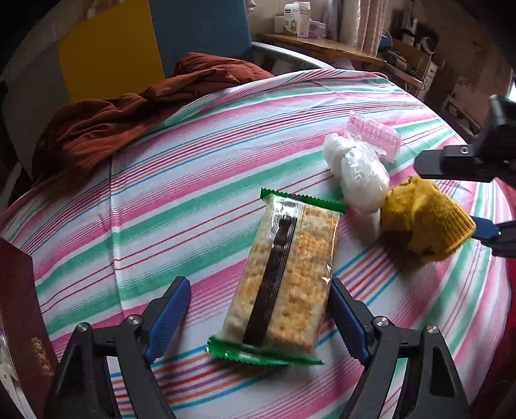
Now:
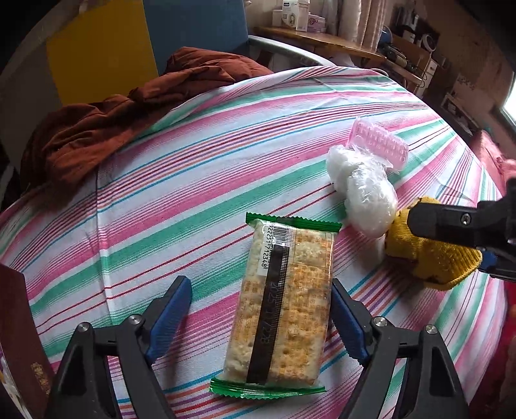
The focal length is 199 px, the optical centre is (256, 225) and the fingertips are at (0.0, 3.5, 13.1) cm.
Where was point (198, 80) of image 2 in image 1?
[206, 82]
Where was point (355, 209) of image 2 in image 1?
[349, 187]
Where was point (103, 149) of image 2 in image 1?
[117, 140]
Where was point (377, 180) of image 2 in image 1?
[369, 160]
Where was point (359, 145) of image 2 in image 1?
[351, 132]
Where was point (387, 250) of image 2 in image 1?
[383, 227]
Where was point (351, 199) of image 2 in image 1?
[345, 178]
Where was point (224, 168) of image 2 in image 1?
[231, 156]
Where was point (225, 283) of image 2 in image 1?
[230, 253]
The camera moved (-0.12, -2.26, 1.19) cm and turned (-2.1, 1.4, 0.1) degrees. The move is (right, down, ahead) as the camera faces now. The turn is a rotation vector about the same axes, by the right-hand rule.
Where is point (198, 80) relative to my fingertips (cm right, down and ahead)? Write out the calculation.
Match in image 1: (206, 82)
Lens distortion: too large to triangulate
Estimated depth ≈ 19.2 cm
Right of the camera ≈ -7.3 cm
Down from the camera ≈ -18.2 cm
Offset = (right, down, depth) − fingertips = (-7.3, -18.2, 19.2) − (0.0, 3.5, 13.1) = (-7.3, -21.7, 6.1) cm
Would the fingertips close on that exact spot? no
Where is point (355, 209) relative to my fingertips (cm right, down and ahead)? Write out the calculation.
Match in image 1: (349, 187)
Lens distortion: too large to triangulate
Estimated depth ≈ 11.8 cm
Right of the camera ≈ 6.4 cm
Down from the camera ≈ -1.1 cm
Offset = (right, down, depth) − fingertips = (6.4, -1.1, 11.8) − (0.0, 3.5, 13.1) = (6.4, -4.6, -1.3) cm
Would the fingertips close on that exact spot? no
